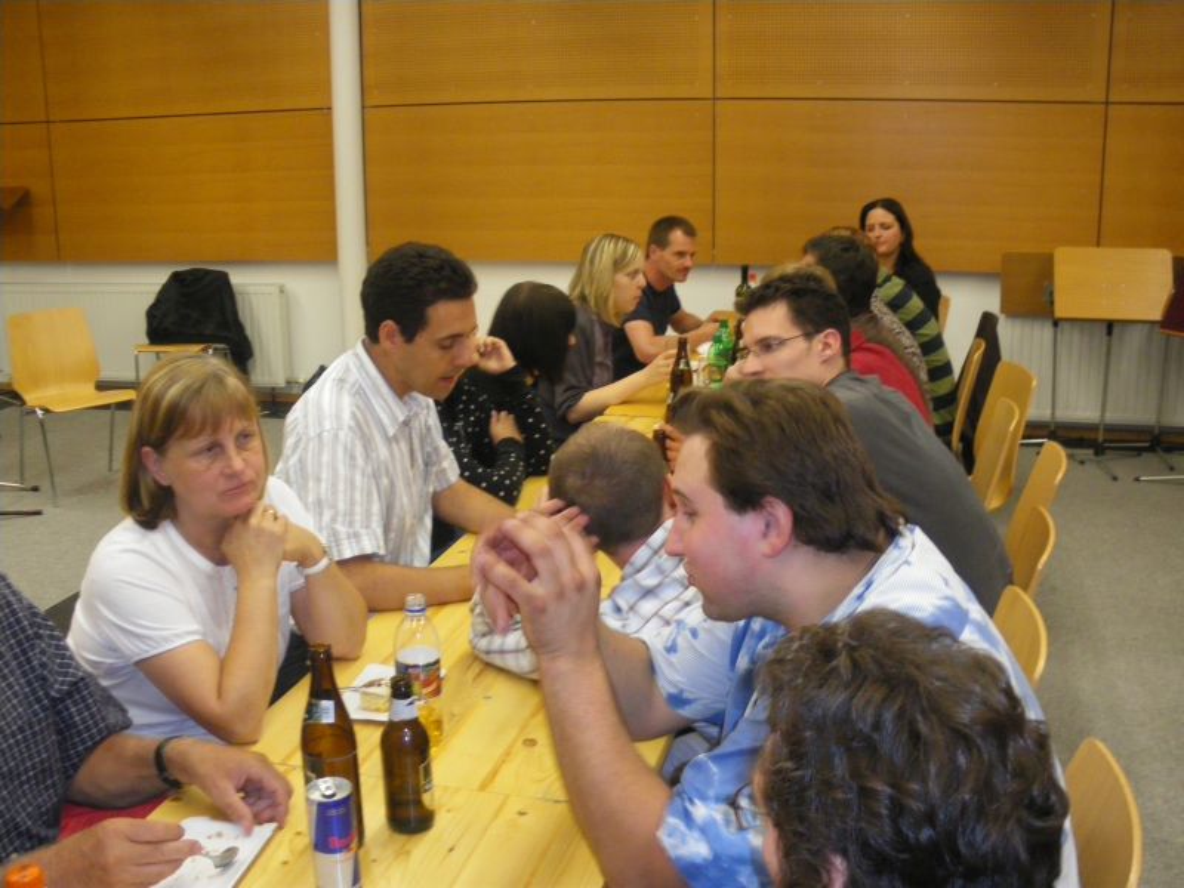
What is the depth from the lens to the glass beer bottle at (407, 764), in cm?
153.5
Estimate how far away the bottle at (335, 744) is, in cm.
149.1
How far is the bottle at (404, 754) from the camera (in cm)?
153.5
